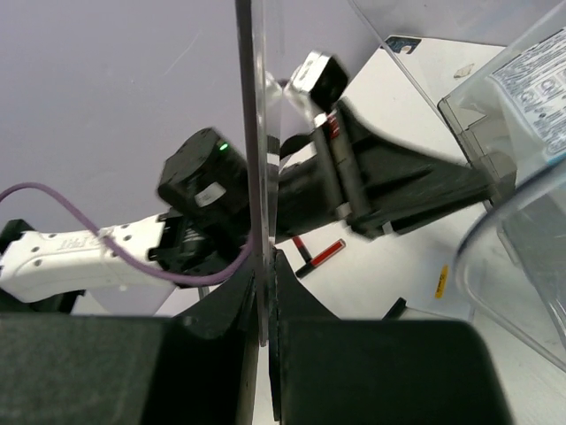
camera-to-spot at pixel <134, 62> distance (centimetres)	65.8
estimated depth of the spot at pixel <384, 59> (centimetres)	72.6
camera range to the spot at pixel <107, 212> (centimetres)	78.0
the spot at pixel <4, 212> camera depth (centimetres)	69.0
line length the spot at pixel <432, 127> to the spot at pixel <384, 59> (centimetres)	26.9
